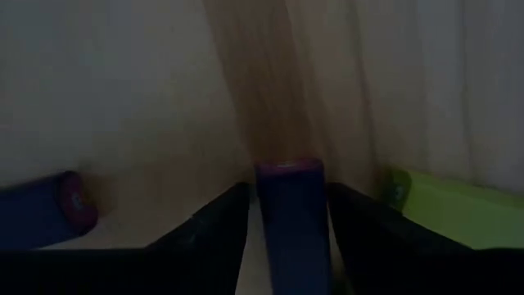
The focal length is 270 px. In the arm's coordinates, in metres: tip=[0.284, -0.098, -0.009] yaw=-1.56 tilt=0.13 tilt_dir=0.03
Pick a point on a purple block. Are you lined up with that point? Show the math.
Purple block: at (288, 215)
Where the gripper would land: (290, 194)
Gap right in the image: about -0.002 m
Gap up in the image: about -0.001 m
Image right, in the arm's axes = (cos(yaw), sin(yaw)) = (cos(-1.56), sin(-1.56)) = (0.011, -1.000)
Image up, in the arm's axes = (-sin(yaw), cos(yaw)) = (1.000, 0.011)
Move = gap right * image right + gap up * image up = -0.002 * (0.011, -1.000) + (-0.001) * (1.000, 0.011) = (-0.001, 0.002) m
Goal = tip + move = (0.284, -0.098) + (-0.001, 0.002) = (0.283, -0.096) m
Distance to move = sqrt((-0.001)^2 + 0.002^2) = 0.002 m
Lined up (within 0.02 m)? 0.002 < 0.02, so yes
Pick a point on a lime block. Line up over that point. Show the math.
Lime block: at (458, 215)
Where the gripper would land: (290, 194)
Gap right in the image: about 0.062 m
Gap up in the image: about -0.003 m
Image right, in the arm's axes = (cos(yaw), sin(yaw)) = (cos(-1.56), sin(-1.56)) = (0.011, -1.000)
Image up, in the arm's axes = (-sin(yaw), cos(yaw)) = (1.000, 0.011)
Move = gap right * image right + gap up * image up = 0.062 * (0.011, -1.000) + (-0.003) * (1.000, 0.011) = (-0.002, -0.062) m
Goal = tip + move = (0.284, -0.098) + (-0.002, -0.062) = (0.282, -0.160) m
Distance to move = sqrt((-0.002)^2 + (-0.062)^2) = 0.062 m
Lined up already (within 0.02 m)? 0.062 >= 0.02, so no
